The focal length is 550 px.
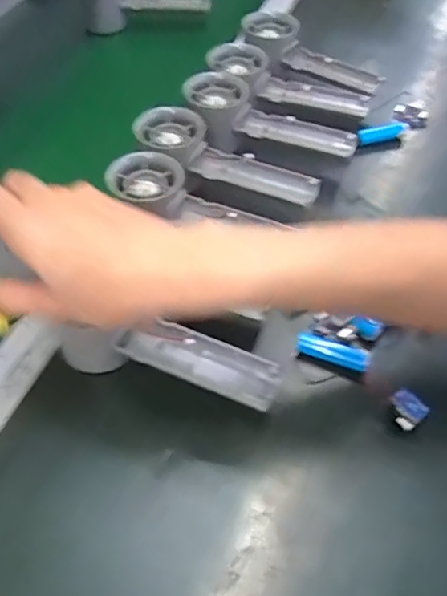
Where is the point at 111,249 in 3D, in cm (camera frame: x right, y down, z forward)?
(-5.5, -2.4, 27.1)

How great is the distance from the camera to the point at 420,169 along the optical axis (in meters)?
0.515

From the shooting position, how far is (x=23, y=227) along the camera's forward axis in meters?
0.279

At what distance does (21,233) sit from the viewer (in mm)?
279

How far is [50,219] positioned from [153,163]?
17.8 cm

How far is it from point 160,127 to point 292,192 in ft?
0.413

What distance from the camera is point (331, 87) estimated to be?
54.5 cm

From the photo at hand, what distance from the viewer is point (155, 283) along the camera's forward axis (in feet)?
0.891

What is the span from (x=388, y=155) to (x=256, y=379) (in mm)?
289

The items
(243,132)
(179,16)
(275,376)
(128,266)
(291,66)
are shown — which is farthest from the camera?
(179,16)

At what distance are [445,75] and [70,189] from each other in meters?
0.475

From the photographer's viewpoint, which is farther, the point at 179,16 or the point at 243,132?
the point at 179,16

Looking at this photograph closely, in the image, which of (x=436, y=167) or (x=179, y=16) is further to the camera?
(x=179, y=16)

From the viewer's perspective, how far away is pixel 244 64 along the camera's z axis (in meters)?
0.535

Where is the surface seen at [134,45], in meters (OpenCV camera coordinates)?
(-0.113, -0.320, 0.702)

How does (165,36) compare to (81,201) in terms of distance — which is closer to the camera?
(81,201)

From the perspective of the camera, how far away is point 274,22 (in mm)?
575

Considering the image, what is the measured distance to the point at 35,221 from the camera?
0.278m

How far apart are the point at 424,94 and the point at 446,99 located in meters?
0.023

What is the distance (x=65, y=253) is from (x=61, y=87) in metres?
0.606

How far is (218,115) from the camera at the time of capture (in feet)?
1.608

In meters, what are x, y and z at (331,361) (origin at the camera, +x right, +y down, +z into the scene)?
(0.075, 0.044, 0.386)

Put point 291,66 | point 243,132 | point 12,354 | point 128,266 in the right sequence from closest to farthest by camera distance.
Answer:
point 128,266 < point 12,354 < point 243,132 < point 291,66
